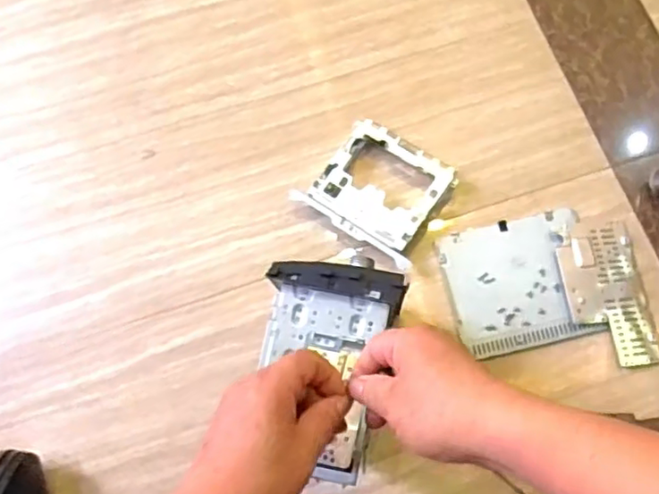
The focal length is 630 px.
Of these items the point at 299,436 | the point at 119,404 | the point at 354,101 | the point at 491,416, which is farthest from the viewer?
the point at 354,101

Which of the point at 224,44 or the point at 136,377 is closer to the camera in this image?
the point at 136,377

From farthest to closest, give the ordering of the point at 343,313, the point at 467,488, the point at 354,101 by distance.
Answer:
the point at 354,101 > the point at 467,488 > the point at 343,313

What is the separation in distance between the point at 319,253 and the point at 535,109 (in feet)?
1.13

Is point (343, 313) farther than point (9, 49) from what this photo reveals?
No

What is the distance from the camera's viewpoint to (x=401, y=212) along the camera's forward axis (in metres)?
0.76

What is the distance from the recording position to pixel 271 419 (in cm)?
36.7

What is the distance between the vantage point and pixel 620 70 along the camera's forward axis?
2.684 ft

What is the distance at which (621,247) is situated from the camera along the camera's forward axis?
0.73 meters

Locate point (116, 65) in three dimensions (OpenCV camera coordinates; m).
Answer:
(-0.297, -0.256, 0.916)

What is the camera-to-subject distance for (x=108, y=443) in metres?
0.74

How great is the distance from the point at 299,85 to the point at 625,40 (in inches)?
17.89

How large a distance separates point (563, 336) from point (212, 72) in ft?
1.92

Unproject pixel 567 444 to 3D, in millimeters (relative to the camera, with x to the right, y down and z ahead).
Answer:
(115, 96, 293)

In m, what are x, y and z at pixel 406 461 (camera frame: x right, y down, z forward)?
(0.085, 0.237, 0.686)

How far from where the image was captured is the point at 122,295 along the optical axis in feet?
2.58

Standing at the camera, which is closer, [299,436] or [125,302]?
[299,436]

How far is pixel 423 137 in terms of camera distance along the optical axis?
2.676ft

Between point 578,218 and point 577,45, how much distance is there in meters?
0.26

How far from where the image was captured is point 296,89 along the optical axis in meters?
0.87

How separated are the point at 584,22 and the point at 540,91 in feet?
0.42

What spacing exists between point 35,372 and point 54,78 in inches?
16.42
